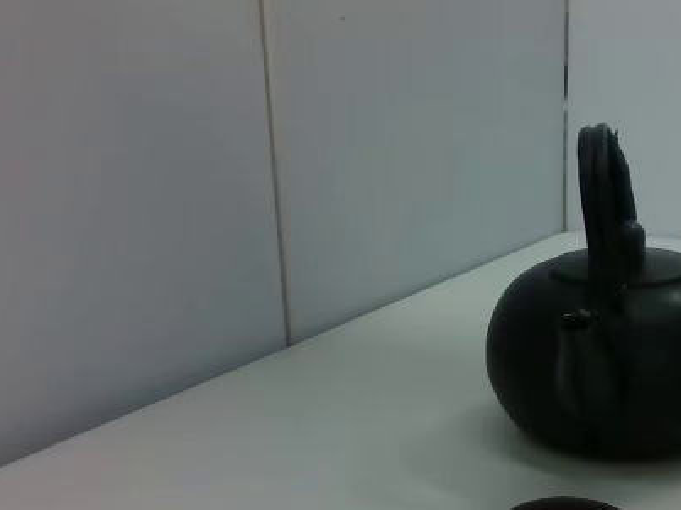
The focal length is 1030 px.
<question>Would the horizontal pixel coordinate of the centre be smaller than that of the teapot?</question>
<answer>Yes.</answer>
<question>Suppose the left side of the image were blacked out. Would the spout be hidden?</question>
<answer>No.</answer>
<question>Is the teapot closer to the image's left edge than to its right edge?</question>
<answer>No.</answer>
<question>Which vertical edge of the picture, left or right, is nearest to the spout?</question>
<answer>Right.</answer>
